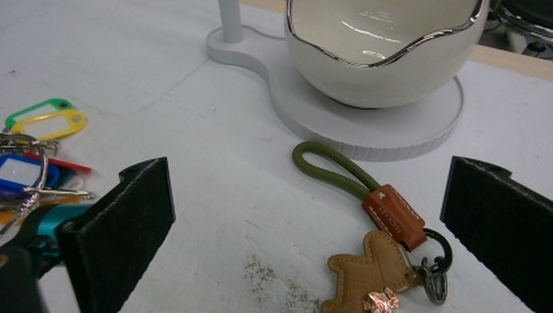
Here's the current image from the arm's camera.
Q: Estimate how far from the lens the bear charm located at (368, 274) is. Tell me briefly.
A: I'd estimate 15.3cm.
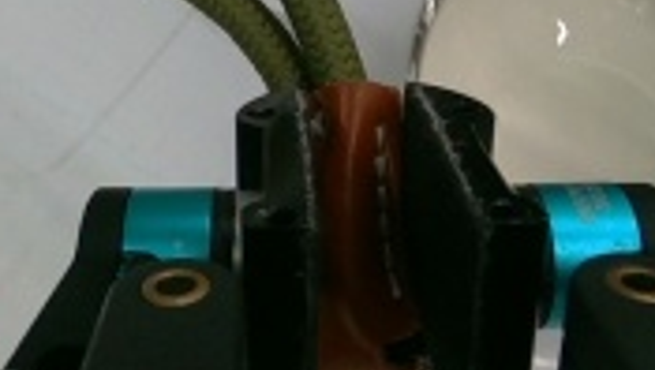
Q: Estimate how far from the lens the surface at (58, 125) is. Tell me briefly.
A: I'd estimate 31.5cm.
